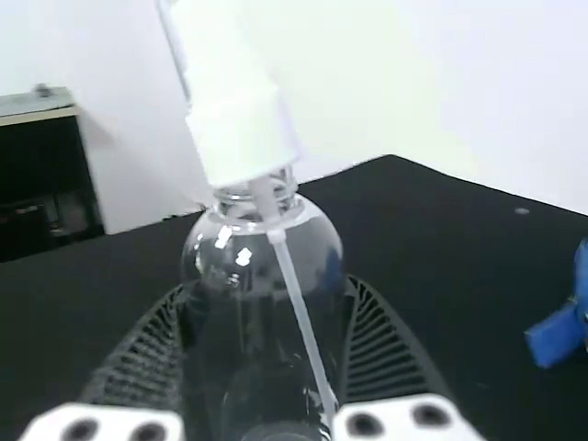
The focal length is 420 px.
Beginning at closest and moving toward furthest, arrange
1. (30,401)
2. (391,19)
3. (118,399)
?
(118,399) → (30,401) → (391,19)

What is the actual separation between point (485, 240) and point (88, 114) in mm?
1404

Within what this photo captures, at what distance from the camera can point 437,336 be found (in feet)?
0.745

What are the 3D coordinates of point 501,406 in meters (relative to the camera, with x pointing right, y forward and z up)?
(0.091, 0.179, -0.081)

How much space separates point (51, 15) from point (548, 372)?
5.054ft

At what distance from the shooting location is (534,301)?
0.244 meters

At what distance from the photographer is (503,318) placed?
9.25 inches

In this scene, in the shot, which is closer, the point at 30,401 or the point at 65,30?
the point at 30,401

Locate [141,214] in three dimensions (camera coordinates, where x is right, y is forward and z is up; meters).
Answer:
(-0.540, 1.534, 0.009)

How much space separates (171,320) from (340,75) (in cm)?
55.2

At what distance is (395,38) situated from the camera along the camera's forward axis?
0.508 m

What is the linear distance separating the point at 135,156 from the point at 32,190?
35.7 centimetres

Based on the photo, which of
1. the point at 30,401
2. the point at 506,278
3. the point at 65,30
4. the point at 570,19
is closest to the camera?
the point at 30,401

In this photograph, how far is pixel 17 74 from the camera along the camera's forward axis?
1.409 m

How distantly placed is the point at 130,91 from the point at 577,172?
1.216 meters

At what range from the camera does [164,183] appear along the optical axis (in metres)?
1.428

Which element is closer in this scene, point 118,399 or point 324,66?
point 118,399

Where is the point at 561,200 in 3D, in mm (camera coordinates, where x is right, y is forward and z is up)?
(283, 433, 17)

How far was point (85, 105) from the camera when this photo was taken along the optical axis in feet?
4.556

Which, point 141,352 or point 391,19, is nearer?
point 141,352

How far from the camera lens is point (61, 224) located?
58.28 inches

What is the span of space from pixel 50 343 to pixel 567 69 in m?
0.462

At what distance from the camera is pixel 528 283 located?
262 millimetres
